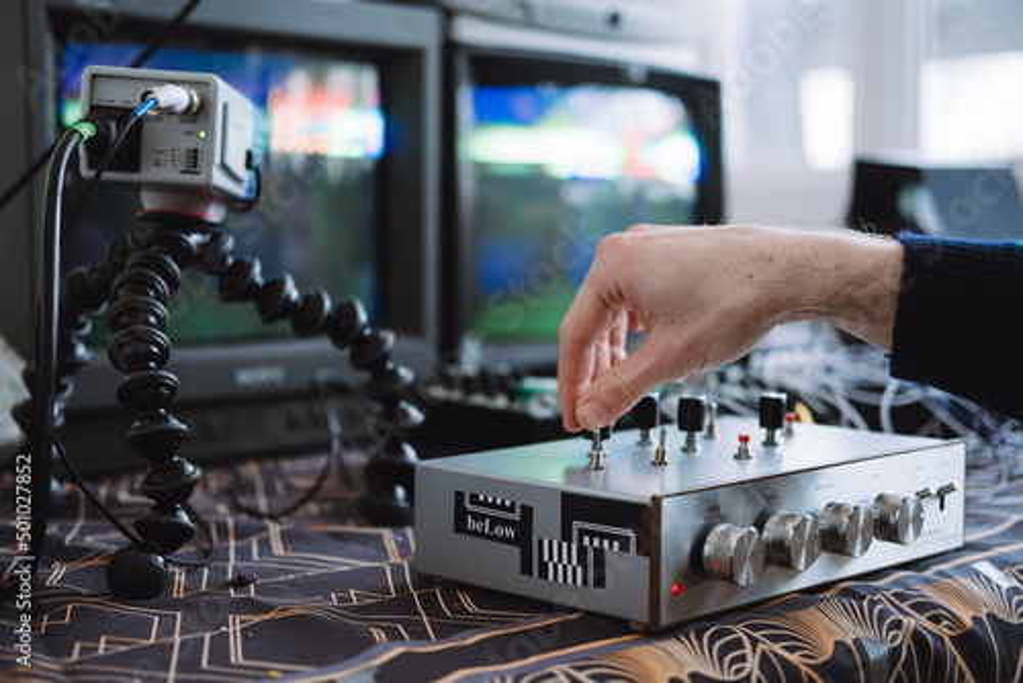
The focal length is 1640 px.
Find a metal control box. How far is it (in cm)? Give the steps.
Pixel: (686, 516)
Edges: (416, 532), (960, 499)
Apparent size = sqrt((960 - 416)**2 + (532 - 499)**2) = 545 px
Real size ~ 27.0 cm
Depth = focal length * real size / apparent size = 1640 * 27.0 / 545 = 81.2 cm
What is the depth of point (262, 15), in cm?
120.0
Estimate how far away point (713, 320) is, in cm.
80.6
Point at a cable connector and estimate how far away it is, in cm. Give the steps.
Pixel: (172, 99)
Edges: (140, 95), (201, 105)
Apparent size = sqrt((201 - 140)**2 + (105 - 95)**2) = 62 px
Real size ~ 3.3 cm
Depth = focal length * real size / apparent size = 1640 * 3.3 / 62 = 87.3 cm
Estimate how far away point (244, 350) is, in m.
1.214
